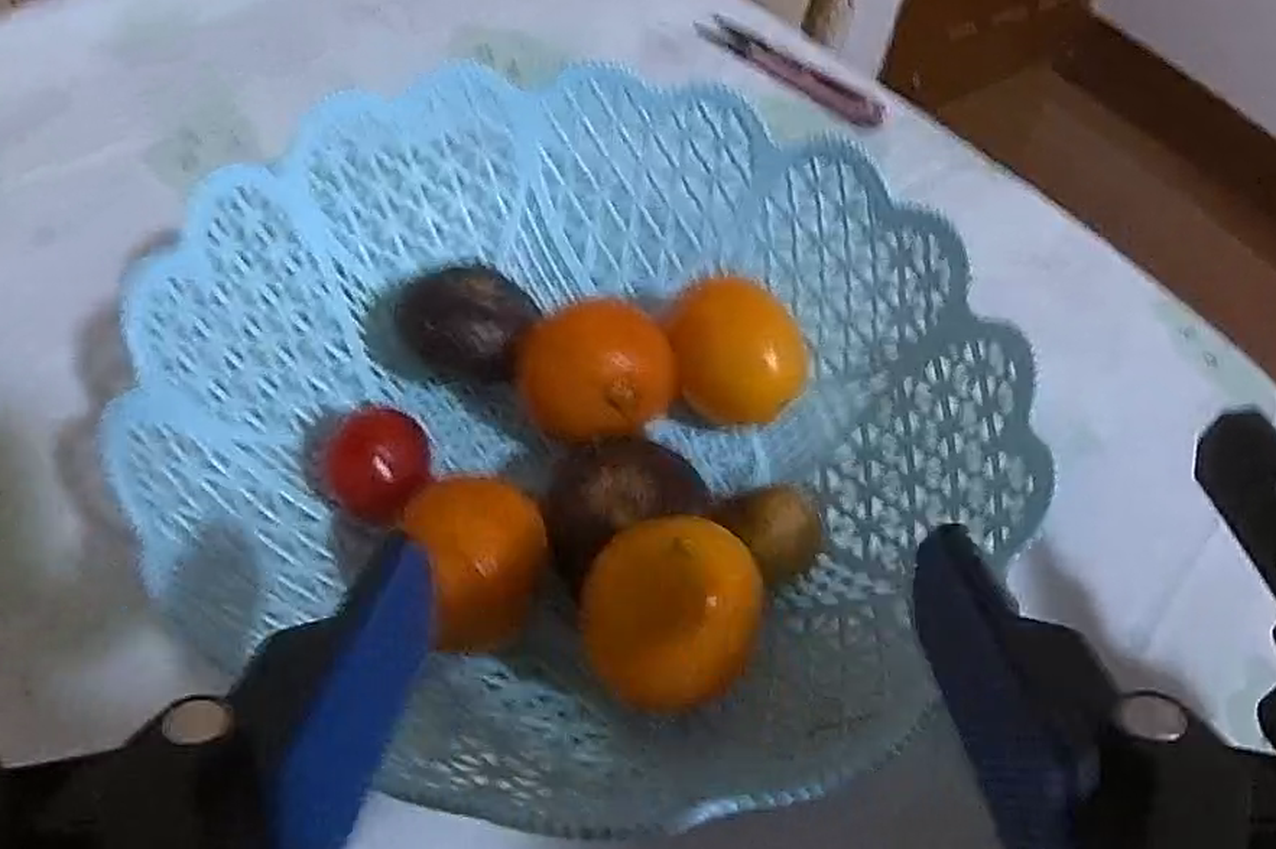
Prompt: Which is at a greater distance from the camera, the orange at column 669, row 607 or the brown fruit at column 773, row 521?
Response: The brown fruit

Prompt: Report the depth value at the small red fruit at column 380, row 456.
Response: About 7.6 in

Prompt: Grasp planning: width of the orange at column 669, row 607?
Response: About 1.4 in

